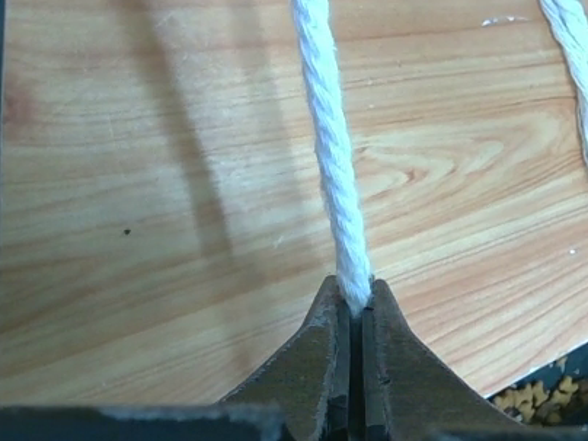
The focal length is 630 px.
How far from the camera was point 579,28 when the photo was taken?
0.188 metres

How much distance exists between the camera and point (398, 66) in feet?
0.527

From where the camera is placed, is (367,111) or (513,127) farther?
(513,127)

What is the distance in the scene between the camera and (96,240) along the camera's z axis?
0.438 ft

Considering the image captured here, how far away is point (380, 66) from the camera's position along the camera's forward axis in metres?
0.158

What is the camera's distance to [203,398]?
0.498 ft

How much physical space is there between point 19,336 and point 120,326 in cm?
1.9

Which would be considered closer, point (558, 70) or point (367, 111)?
point (367, 111)

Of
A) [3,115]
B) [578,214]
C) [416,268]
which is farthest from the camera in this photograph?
[578,214]

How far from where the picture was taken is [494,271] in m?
0.191

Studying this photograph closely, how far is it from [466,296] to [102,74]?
12.0cm

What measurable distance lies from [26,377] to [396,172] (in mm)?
98

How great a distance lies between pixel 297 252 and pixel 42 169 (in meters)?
0.060

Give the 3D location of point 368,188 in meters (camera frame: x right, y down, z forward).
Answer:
(0.020, -0.008, 0.163)

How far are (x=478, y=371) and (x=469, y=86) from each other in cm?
9.0

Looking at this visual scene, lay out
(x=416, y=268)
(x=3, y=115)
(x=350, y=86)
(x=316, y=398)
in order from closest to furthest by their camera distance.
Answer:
(x=316, y=398), (x=3, y=115), (x=350, y=86), (x=416, y=268)

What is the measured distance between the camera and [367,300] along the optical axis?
0.121 metres

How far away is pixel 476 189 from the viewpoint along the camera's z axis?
181mm

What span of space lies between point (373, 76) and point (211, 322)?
0.072 meters

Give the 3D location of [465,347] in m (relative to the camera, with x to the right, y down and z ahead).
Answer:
(0.053, 0.039, 0.191)

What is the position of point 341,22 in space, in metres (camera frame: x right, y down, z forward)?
(0.012, -0.048, 0.151)

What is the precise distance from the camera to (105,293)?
0.136m

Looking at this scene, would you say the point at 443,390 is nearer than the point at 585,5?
Yes
